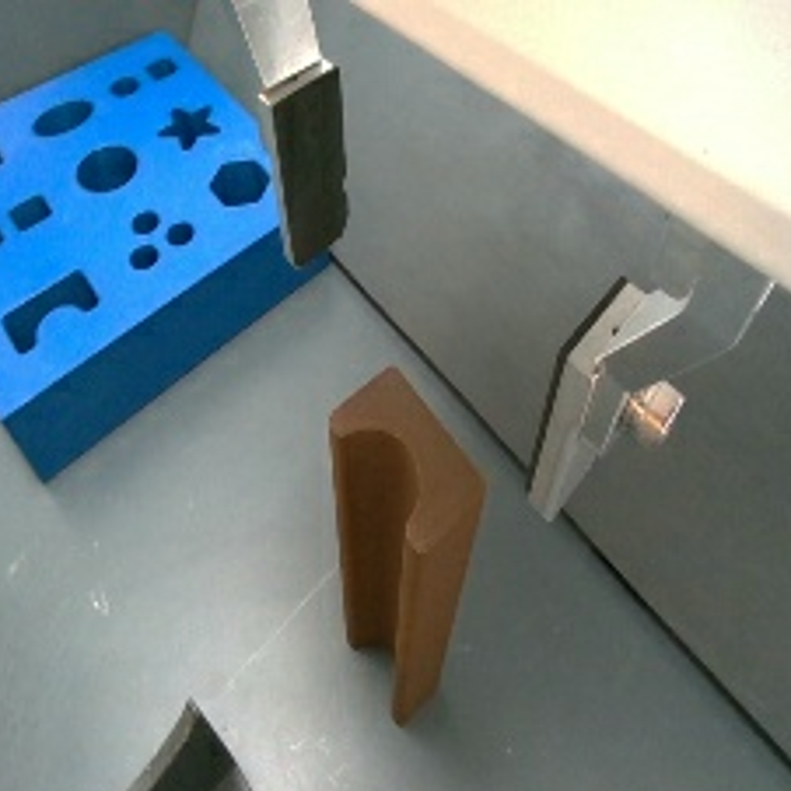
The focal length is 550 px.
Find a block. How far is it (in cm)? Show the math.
Position in the image: (117, 218)
Edge pixels: (35, 90), (177, 375)
Apparent span = √((177 − 35)² + (375 − 90)²) = 318 px
True span ≈ 23.1 cm
Distance = focal length × true span ÷ apparent span = 550 × 23.1 ÷ 318 = 40.0 cm
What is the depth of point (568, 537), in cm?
33.1
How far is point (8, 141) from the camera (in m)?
0.400
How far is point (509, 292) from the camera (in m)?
0.345
